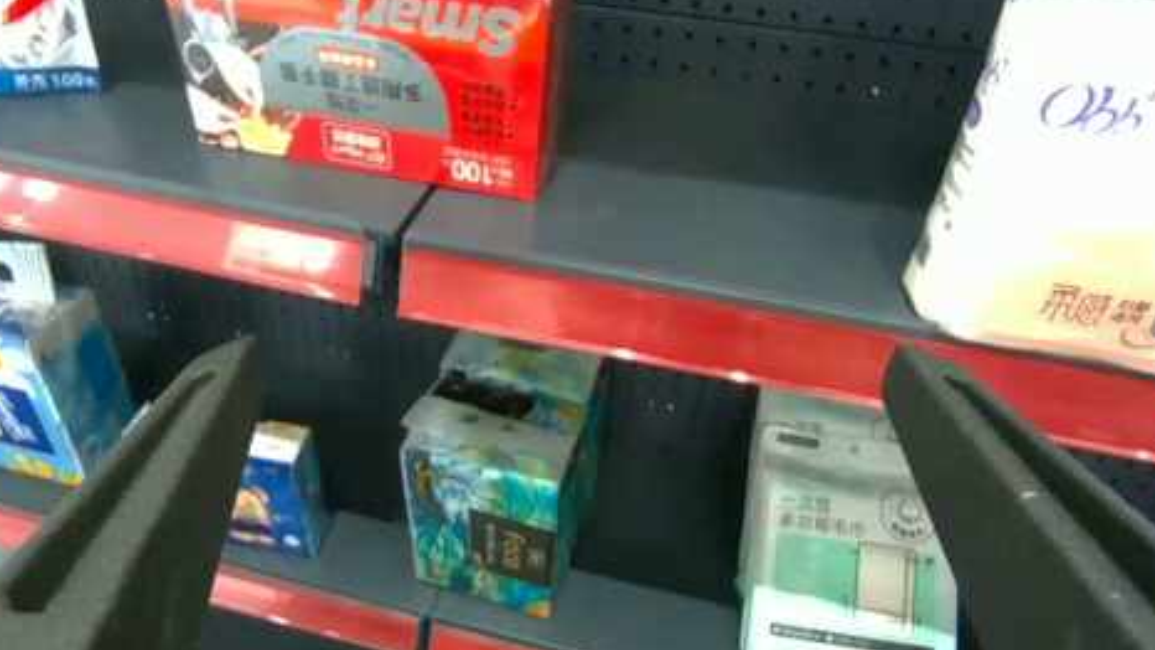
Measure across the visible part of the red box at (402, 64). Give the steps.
Physical span ≈ 22.7 cm
Edge pixels: (179, 40), (558, 82)
Span in the image = sqrt((558 - 179)^2 + (82 - 40)^2) = 381 px
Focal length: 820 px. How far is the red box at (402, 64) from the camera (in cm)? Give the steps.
Distance from the camera = focal length * physical span / span in the image = 820 * 22.7 / 381 = 48.9 cm
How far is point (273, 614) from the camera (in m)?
0.70
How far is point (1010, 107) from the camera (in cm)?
35.7
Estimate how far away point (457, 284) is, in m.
0.45
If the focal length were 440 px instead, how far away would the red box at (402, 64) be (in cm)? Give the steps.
Distance from the camera = focal length * physical span / span in the image = 440 * 22.7 / 381 = 26.2 cm
